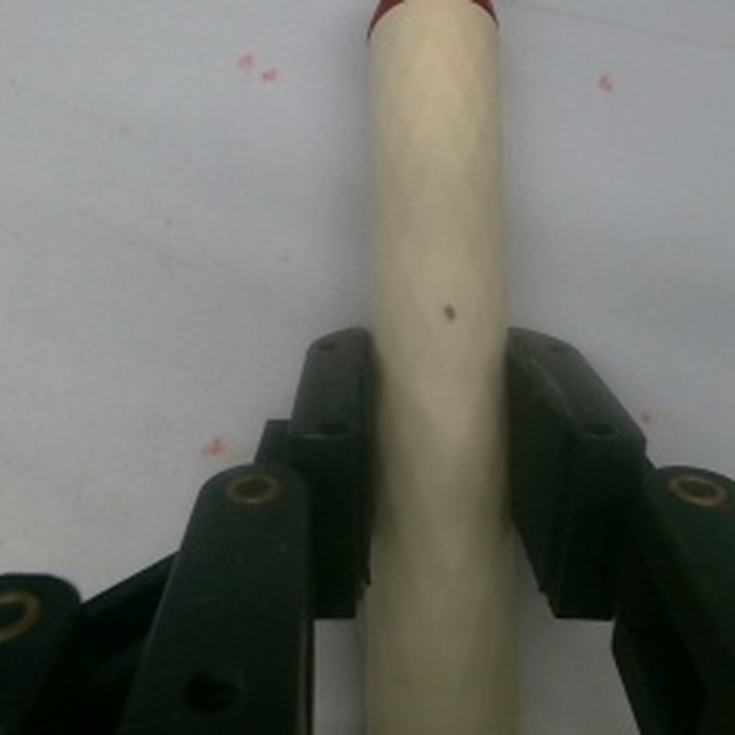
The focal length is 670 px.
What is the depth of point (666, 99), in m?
0.139
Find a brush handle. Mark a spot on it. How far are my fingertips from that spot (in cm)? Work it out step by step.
Where the fingertips would meet: pixel (433, 418), depth ≈ 11.2 cm
Brush handle: pixel (436, 277), depth ≈ 9.3 cm
Forward = object depth - fingertip depth = 9.3 - 11.2 = -1.9 cm
Right of the fingertips ≈ -0.1 cm
Down from the fingertips ≈ -2.1 cm
Straight-line distance = √(forward² + right² + down²) = √((-1.9)² + (-0.1)² + (-2.1)²) = 2.8 cm
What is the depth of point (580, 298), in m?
0.124
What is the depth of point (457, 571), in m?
0.083
